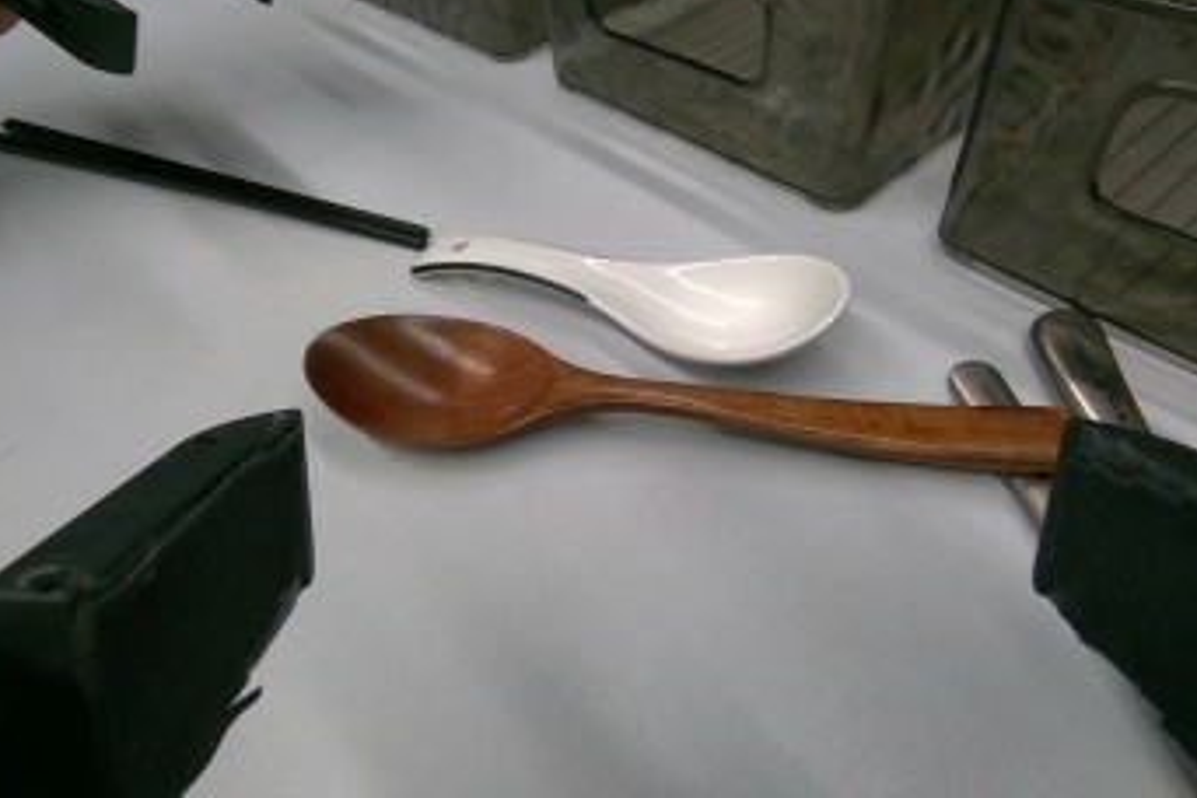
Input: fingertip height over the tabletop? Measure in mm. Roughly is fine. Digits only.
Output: 62
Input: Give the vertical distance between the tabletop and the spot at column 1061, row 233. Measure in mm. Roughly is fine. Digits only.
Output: 22
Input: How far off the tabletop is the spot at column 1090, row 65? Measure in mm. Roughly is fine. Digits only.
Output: 63
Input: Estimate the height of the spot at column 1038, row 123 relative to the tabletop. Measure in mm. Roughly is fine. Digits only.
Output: 47
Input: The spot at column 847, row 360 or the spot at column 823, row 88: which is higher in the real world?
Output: spot at column 823, row 88
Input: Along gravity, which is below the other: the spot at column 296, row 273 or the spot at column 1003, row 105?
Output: spot at column 296, row 273
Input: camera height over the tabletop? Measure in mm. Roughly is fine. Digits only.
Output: 149
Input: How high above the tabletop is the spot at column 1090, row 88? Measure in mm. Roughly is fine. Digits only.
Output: 58
